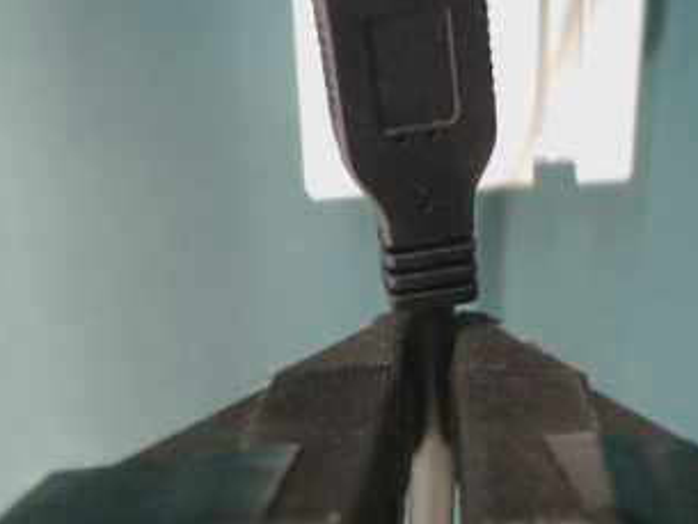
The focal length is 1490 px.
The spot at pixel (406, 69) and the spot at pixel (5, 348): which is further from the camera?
spot at pixel (5, 348)
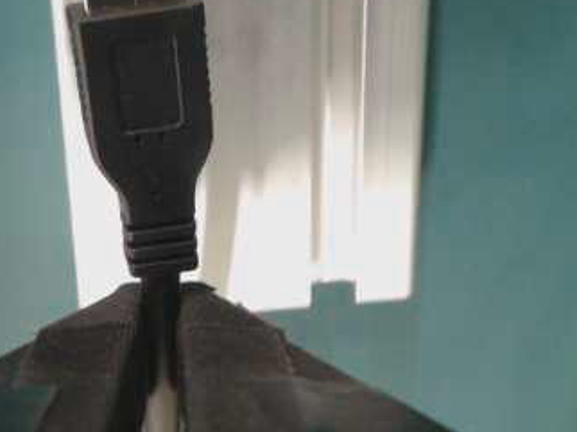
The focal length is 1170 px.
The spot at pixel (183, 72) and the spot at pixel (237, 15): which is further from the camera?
spot at pixel (237, 15)
